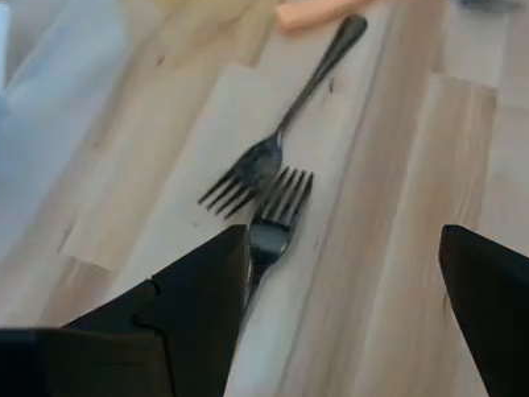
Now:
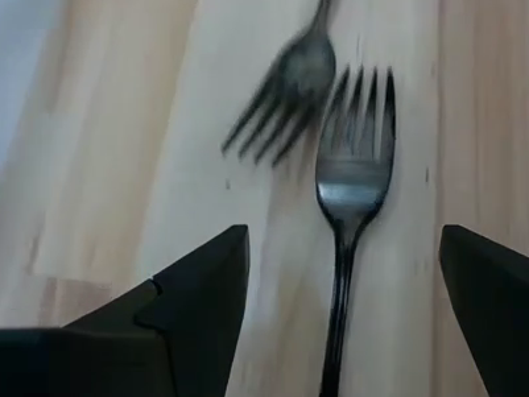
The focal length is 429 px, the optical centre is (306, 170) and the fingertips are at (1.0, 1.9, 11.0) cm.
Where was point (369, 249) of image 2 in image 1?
[268, 282]
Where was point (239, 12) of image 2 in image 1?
[231, 114]
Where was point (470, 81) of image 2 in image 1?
[356, 192]
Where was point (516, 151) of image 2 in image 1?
[371, 240]
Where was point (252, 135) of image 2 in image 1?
[218, 196]
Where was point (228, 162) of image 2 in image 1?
[200, 210]
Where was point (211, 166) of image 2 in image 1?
[188, 211]
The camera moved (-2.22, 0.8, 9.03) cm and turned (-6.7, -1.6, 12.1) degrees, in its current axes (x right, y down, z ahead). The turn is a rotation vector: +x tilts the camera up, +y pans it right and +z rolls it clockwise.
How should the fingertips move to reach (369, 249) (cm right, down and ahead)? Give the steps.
Same point in image 1: (268, 282)
Lens distortion: small
With the camera's turn undone = (268, 282) rotated by (6.7, 1.6, -12.1) degrees = (299, 234)
Parallax in x = 299 − 369 = -70 px
Pixels from centre = 299 − 306 = -7 px
Depth = (focal length × move right − pixels from centre × move ahead) ÷ parallax = (429 × (-2.22) − (-7) × 9.03) ÷ (-70) = (-952.38 − (-63.21)) ÷ (-70) = -889.17 ÷ (-70) = 12.7 cm
Right of the camera = (x − centre x) × depth ÷ focal length = (369 − 306) × 12.7 ÷ 429 = 1.9 cm
Down from the camera = (y − centre y) × depth ÷ focal length = (249 − 170) × 12.7 ÷ 429 = 2.3 cm
From the fingertips = (right, down, depth) − fingertips = (1.9, 2.3, 12.7) − (1.0, 1.9, 11.0) = (0.9, 0.4, 1.7) cm
Is that point where the fingertips would close? maybe
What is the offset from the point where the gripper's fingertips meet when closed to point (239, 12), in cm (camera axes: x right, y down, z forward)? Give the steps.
Same point in image 1: (231, 114)
Lens distortion: small
With the camera's turn undone = (231, 114) rotated by (6.7, 1.6, -12.1) degrees = (226, 79)
Parallax in y = 79 − 12 = 67 px
Pixels from centre = 79 − 170 = -91 px
Depth = (focal length × move down − pixels from centre × move ahead) ÷ parallax = (429 × 0.8 − (-91) × 9.03) ÷ 67 = (343.2 − (-821.73)) ÷ 67 = 1164.93 ÷ 67 = 17.4 cm
Right of the camera = (x − centre x) × depth ÷ focal length = (239 − 306) × 17.4 ÷ 429 = -2.7 cm
Down from the camera = (y − centre y) × depth ÷ focal length = (12 − 170) × 17.4 ÷ 429 = -6.4 cm
From the fingertips = (right, down, depth) − fingertips = (-2.7, -6.4, 17.4) − (1.0, 1.9, 11.0) = (-3.7, -8.3, 6.4) cm
Is that point where the fingertips would close? no
